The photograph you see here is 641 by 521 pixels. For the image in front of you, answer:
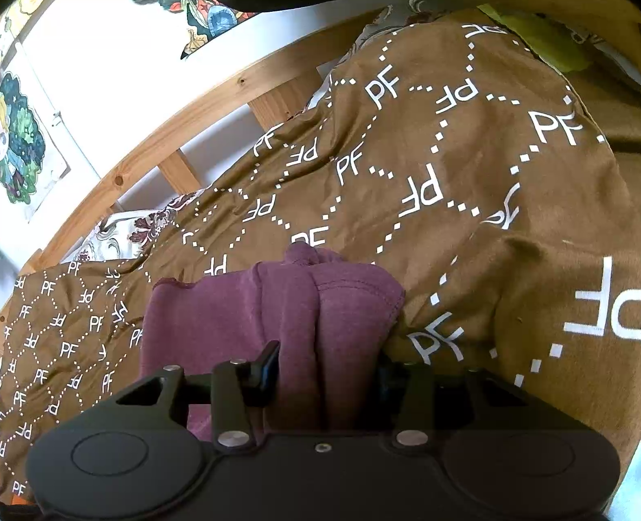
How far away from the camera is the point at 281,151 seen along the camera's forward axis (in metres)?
0.292

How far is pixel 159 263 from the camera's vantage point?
325 mm

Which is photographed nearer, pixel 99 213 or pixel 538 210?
pixel 538 210

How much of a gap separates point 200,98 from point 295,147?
251mm

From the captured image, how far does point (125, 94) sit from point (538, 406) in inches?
26.36

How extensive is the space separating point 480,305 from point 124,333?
0.401m

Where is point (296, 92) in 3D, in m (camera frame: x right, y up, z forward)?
(-0.037, 0.259, 0.416)

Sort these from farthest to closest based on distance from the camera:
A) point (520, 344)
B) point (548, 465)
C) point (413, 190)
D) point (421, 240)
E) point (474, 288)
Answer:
point (413, 190) → point (421, 240) → point (474, 288) → point (520, 344) → point (548, 465)

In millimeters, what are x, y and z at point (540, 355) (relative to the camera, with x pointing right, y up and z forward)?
(70, -29, 74)

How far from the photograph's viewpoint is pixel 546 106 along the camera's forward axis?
0.114 m

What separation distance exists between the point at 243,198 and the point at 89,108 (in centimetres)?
48.0

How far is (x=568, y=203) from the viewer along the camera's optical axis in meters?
0.083

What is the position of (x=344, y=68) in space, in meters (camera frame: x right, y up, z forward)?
(0.021, 0.171, 0.230)

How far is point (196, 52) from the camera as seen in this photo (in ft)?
1.339

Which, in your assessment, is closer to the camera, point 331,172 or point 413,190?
point 413,190

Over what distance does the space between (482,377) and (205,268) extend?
0.874ft

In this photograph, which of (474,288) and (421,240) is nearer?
(474,288)

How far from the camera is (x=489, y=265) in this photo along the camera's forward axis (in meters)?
0.100

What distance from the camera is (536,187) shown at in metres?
0.099

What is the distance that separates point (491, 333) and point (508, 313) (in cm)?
2.1

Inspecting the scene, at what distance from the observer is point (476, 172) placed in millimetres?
143

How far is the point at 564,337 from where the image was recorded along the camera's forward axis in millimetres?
69

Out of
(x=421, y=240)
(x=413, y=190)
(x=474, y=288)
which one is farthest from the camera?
(x=413, y=190)
